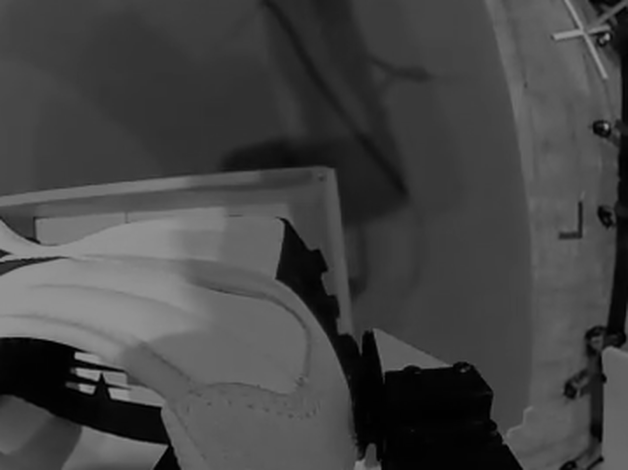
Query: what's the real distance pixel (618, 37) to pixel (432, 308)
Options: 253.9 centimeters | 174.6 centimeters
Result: 174.6 centimeters
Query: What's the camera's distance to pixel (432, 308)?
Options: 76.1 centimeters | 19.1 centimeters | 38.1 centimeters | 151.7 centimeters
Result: 38.1 centimeters
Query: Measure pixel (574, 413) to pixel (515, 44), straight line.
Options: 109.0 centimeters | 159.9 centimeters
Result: 159.9 centimeters
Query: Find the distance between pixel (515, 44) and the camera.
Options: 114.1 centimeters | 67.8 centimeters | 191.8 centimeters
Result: 114.1 centimeters
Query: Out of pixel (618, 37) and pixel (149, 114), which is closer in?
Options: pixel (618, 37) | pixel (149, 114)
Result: pixel (149, 114)
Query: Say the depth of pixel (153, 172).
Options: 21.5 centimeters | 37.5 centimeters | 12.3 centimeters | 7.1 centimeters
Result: 37.5 centimeters
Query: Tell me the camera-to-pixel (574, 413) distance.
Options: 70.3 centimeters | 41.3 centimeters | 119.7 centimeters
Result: 119.7 centimeters
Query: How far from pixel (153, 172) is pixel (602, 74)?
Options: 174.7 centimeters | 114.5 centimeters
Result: 174.7 centimeters
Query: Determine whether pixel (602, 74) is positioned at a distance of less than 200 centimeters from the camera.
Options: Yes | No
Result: Yes
